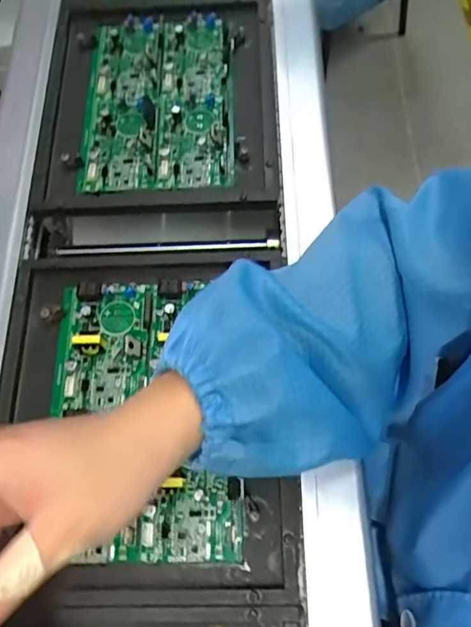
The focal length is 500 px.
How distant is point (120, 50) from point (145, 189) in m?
0.178

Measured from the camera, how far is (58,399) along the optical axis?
40.8cm

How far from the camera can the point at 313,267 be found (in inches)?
14.10

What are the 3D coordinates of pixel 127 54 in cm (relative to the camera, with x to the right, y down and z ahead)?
(-11.6, -27.9, 53.6)

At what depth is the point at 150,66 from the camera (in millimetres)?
525

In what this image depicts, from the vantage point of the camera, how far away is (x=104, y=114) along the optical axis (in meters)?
0.494

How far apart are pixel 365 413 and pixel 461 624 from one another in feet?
0.450

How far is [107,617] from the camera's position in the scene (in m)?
0.348

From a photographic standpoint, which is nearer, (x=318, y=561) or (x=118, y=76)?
(x=118, y=76)

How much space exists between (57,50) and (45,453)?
0.478m

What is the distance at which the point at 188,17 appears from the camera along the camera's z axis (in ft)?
1.767

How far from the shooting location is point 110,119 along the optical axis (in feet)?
1.635

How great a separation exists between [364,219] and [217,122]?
0.667ft

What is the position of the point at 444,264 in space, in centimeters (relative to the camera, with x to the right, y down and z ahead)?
(13.3, -3.1, 31.9)

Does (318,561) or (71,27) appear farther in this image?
(318,561)

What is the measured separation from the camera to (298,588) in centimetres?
34.7

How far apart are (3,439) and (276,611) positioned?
0.750ft

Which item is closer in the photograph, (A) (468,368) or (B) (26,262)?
(A) (468,368)

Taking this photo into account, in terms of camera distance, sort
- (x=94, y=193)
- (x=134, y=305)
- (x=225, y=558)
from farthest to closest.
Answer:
1. (x=94, y=193)
2. (x=134, y=305)
3. (x=225, y=558)

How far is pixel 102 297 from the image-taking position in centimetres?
43.3

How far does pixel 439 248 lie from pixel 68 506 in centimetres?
26.0

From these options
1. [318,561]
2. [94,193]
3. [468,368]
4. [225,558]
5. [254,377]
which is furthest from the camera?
[318,561]

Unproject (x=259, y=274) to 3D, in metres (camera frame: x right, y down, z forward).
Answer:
(0.015, -0.024, 0.302)
